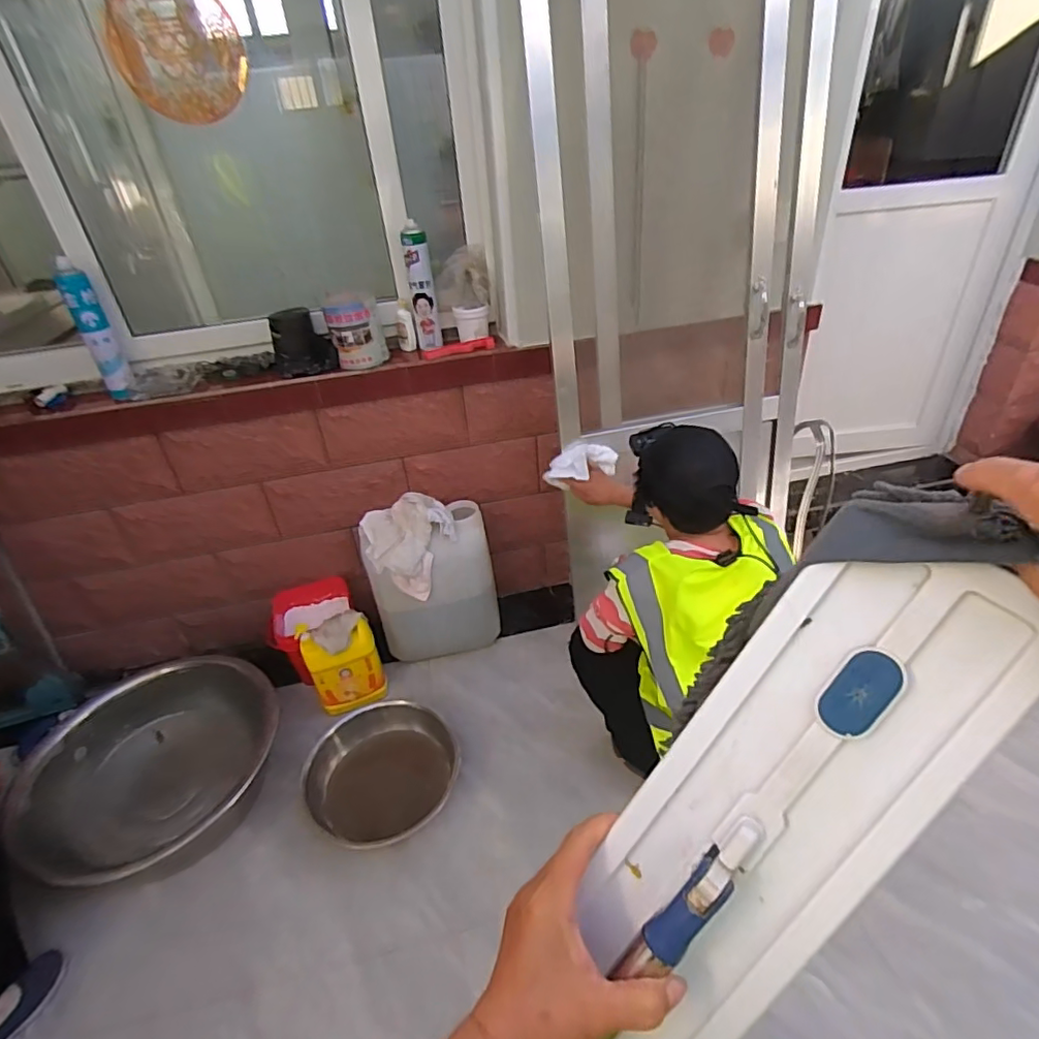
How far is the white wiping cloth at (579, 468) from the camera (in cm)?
153.1
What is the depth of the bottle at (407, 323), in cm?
160.4
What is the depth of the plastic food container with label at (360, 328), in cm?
152.9
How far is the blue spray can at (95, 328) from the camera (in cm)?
137.5
